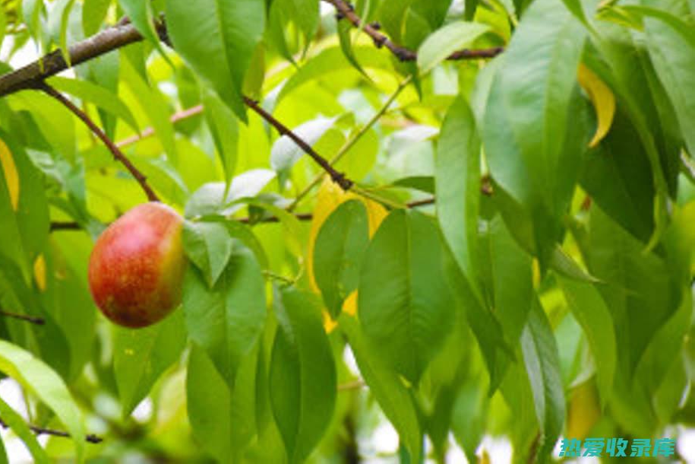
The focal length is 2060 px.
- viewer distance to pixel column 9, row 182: 110.2 cm
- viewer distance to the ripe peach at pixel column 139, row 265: 99.8 cm
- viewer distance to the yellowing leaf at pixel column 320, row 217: 105.8 cm
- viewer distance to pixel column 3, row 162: 109.8 cm
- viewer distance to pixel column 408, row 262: 97.3 cm
